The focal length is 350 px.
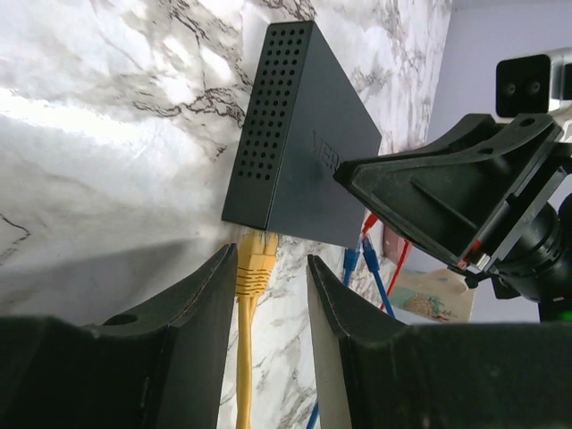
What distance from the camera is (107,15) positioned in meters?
0.102

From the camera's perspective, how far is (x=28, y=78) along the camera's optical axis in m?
0.087

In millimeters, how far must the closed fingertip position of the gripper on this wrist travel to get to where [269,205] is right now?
26

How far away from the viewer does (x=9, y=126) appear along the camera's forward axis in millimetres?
86

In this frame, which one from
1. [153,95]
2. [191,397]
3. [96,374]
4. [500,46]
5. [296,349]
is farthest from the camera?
[500,46]

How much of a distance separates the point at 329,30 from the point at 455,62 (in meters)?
0.619

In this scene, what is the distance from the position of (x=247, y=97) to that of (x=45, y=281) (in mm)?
113

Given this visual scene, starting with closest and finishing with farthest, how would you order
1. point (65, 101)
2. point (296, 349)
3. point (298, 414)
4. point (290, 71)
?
point (65, 101) → point (290, 71) → point (296, 349) → point (298, 414)

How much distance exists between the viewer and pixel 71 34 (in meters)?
0.094

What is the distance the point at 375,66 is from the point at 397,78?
94 millimetres

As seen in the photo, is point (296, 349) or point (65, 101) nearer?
point (65, 101)

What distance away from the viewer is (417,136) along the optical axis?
0.600 meters

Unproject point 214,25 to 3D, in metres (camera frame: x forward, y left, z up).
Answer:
(0.140, 0.030, 0.078)

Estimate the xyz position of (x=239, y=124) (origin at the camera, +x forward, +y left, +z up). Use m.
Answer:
(0.166, 0.023, 0.045)

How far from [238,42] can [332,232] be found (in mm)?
127

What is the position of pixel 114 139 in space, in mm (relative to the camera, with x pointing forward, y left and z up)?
(111, 56, 25)

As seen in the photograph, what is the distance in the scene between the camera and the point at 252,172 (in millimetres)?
162

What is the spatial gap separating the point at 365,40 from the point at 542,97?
0.140 m

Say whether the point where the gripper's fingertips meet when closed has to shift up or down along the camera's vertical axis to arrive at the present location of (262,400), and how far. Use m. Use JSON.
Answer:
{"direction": "down", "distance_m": 0.111}

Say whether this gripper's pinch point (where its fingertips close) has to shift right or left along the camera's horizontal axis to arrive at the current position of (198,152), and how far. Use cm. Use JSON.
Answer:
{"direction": "left", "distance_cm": 3.1}

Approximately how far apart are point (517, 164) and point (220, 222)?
17.2 centimetres

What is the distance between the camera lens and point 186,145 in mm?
139

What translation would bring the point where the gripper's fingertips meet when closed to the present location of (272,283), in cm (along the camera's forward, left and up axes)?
(7.8, 0.4, -2.3)

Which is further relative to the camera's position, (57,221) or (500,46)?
(500,46)

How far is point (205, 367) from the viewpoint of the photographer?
0.086 m

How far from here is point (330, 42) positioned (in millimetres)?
234

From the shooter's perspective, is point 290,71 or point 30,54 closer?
point 30,54
